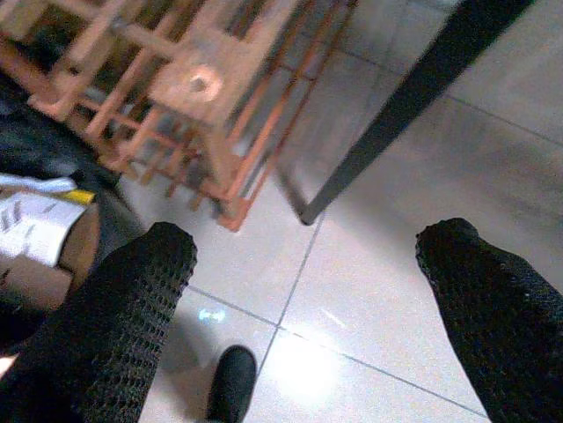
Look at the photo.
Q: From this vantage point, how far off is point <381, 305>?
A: About 63.4 centimetres from the camera.
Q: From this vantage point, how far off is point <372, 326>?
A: About 62.5 centimetres from the camera.
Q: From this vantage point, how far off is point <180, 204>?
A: About 63.2 centimetres from the camera.
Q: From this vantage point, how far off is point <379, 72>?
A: About 70.1 centimetres from the camera.
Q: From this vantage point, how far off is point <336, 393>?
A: About 59.6 centimetres from the camera.
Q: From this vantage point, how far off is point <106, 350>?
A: About 5.9 centimetres from the camera.
